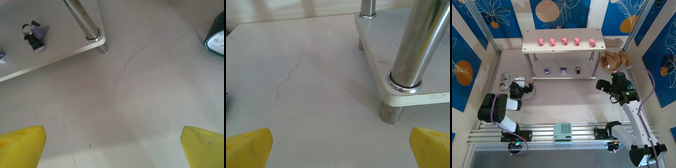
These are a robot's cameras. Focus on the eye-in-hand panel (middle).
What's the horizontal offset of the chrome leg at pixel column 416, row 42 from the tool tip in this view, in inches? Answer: 2 inches right, roughly.
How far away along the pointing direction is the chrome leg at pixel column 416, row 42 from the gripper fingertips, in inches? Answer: The chrome leg at pixel column 416, row 42: 1 inch.
